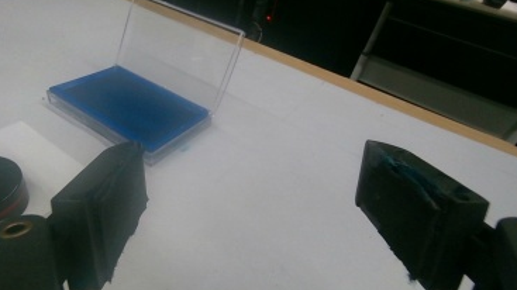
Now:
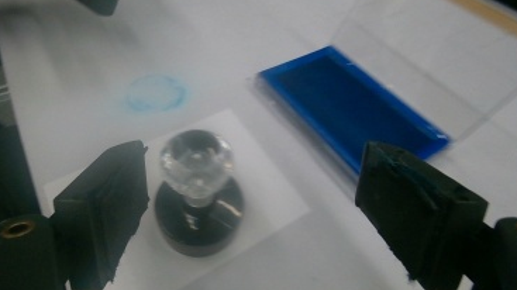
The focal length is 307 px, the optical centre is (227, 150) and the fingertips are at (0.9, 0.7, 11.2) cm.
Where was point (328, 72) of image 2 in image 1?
[116, 84]
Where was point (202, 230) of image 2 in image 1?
out of view
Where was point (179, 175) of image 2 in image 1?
out of view
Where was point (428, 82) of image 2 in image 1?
[197, 82]
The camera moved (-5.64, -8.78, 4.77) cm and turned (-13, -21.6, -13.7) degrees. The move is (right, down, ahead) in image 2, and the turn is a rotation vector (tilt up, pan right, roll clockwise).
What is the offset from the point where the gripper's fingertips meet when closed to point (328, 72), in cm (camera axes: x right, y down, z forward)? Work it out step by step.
Match in image 1: (116, 84)
Lens distortion: small
With the camera's turn undone = (116, 84) rotated by (13, 21.6, 13.7) degrees = (259, 0)
Shift in y = 0 − 72 = -72 px
Pixels from centre = 0 − 150 = -150 px
Depth = (focal length × move down − pixels from centre × move ahead) / shift = (307 × (-8.78) − (-150) × 4.77) / (-72) = (-2695.46 − (-715.5)) / (-72) = -1979.96 / (-72) = 27.5 cm
Right of the camera = (x − centre x) × depth / focal length = (328 − 227) × 27.5 / 307 = 9.0 cm
Down from the camera = (y − centre y) × depth / focal length = (72 − 150) × 27.5 / 307 = -7.0 cm
Offset = (right, down, depth) − fingertips = (9.0, -7.0, 27.5) − (0.9, 0.7, 11.2) = (8.1, -7.7, 16.3) cm
Would the fingertips close on that exact spot? no
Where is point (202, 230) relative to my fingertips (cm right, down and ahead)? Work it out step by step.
Match in image 1: out of view, so can't triangulate
Depth by eye ≈ 17.3 cm
Right of the camera = (x − centre x) × depth / focal length = (202 − 227) × 17.3 / 307 = -1.4 cm
Down from the camera = (y − centre y) × depth / focal length = (230 − 150) × 17.3 / 307 = 4.5 cm
Offset = (right, down, depth) − fingertips = (-1.4, 4.5, 17.3) − (0.9, 0.7, 11.2) = (-2.3, 3.8, 6.1) cm
Would the fingertips close on that exact spot? no
